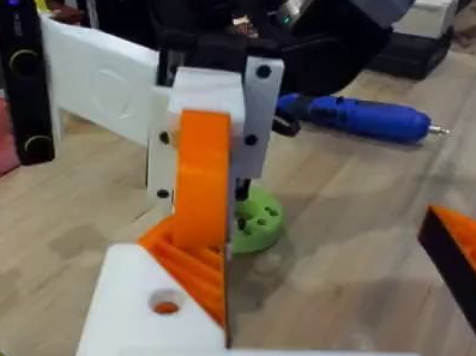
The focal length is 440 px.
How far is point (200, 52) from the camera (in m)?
0.22
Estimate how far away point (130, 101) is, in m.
0.27
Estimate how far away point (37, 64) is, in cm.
29.0
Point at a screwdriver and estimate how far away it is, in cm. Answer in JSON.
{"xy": [387, 121], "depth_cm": 55.5}
